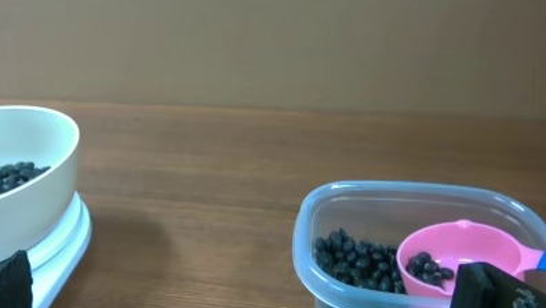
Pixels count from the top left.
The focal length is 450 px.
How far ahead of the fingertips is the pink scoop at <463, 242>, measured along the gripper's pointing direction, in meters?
0.174 m
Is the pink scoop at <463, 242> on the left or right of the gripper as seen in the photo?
right
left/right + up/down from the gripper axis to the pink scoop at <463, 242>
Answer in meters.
0.147 m right / 0.135 m down
